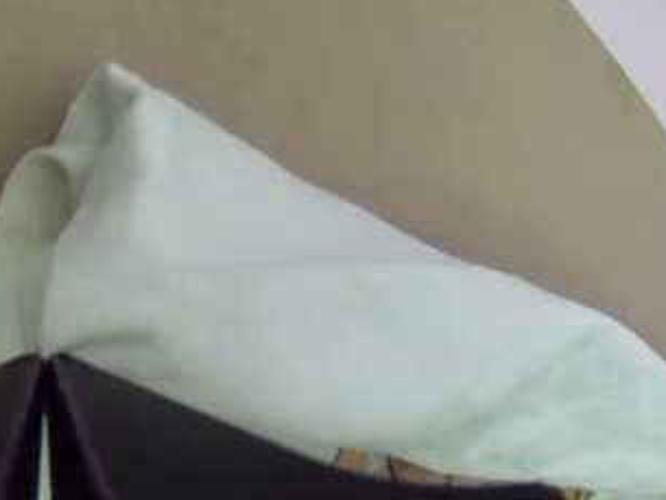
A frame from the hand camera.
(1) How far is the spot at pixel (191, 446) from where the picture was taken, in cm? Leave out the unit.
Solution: 6.8
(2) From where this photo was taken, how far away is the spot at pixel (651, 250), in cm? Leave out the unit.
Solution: 48.6
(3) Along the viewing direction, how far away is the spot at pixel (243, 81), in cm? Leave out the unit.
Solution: 24.2
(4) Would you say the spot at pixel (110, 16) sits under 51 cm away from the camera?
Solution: yes
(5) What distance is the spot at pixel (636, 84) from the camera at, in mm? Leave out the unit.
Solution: 465
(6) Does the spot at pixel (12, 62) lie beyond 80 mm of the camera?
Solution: yes
